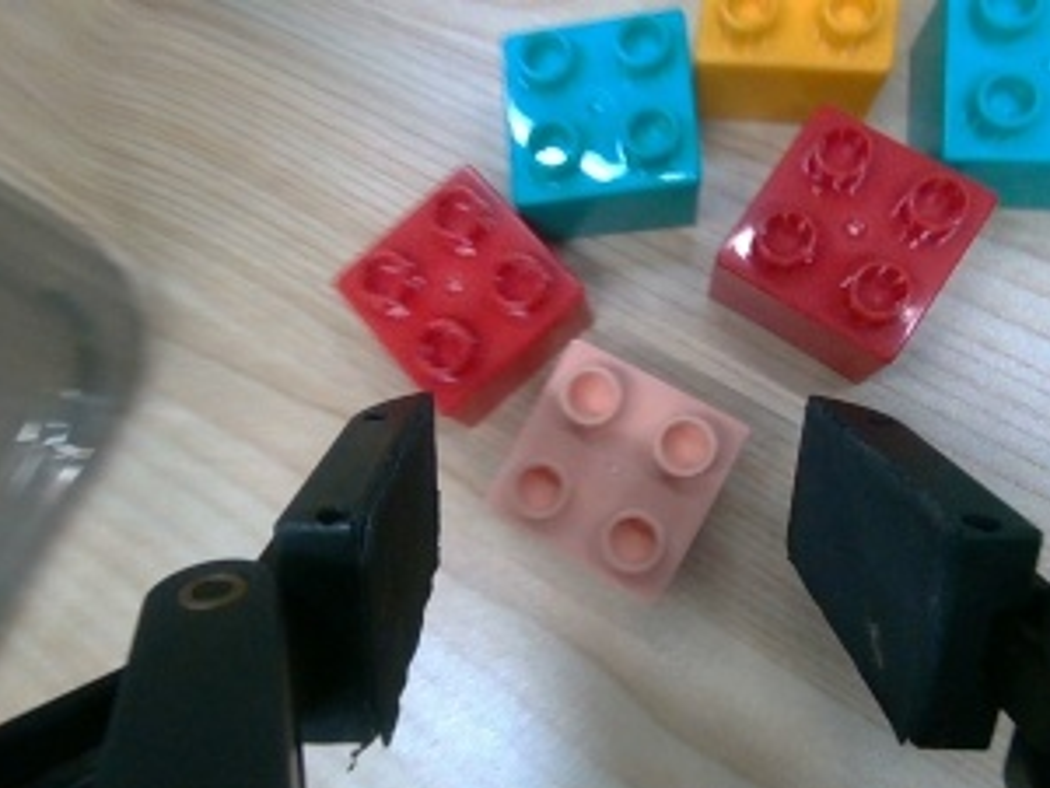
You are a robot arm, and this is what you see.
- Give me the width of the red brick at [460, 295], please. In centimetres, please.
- approx. 3.1 centimetres
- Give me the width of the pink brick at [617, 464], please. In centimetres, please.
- approx. 3.1 centimetres
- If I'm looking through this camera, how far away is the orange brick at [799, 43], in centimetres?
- approx. 12.4 centimetres
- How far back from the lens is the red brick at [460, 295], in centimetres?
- approx. 12.7 centimetres
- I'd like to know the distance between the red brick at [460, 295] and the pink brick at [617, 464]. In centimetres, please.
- approx. 3.8 centimetres
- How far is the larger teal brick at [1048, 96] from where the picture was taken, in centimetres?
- approx. 11.7 centimetres
